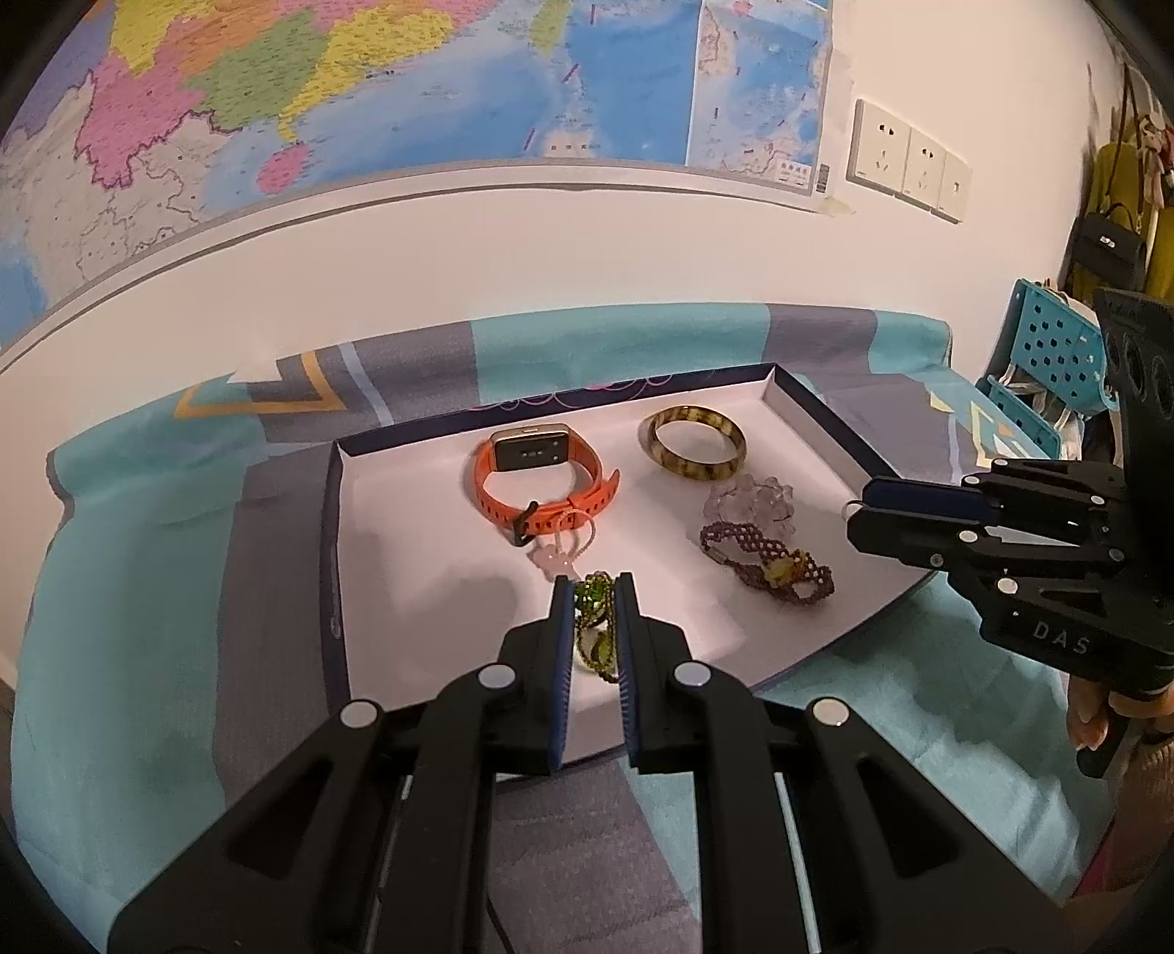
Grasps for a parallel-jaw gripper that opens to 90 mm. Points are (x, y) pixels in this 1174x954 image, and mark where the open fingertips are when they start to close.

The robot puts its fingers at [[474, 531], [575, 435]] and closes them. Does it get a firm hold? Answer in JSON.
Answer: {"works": true}

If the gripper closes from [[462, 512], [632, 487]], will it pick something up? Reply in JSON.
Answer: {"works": true}

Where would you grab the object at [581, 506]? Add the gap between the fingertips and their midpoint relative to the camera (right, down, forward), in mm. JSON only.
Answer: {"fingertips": [[460, 487], [632, 484]], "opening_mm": 90, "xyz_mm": [-22, 7, 232]}

